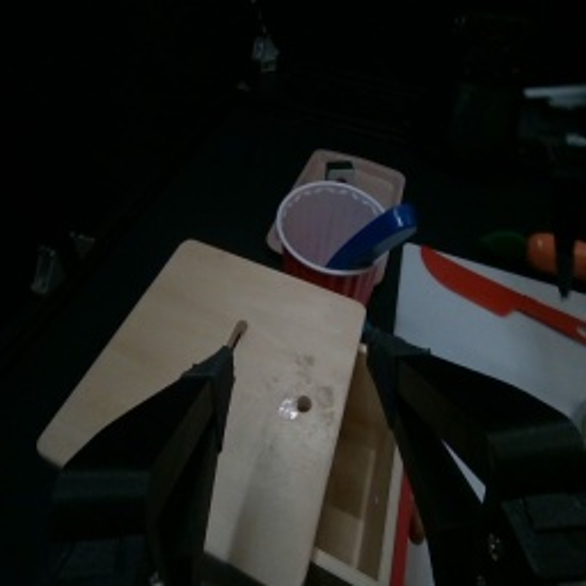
| wooden box (x, y) | (211, 310) |
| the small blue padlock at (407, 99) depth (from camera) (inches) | small blue padlock not found |
| greater camera distance (the point at (525, 339), the point at (268, 218)) | point at (268, 218) |
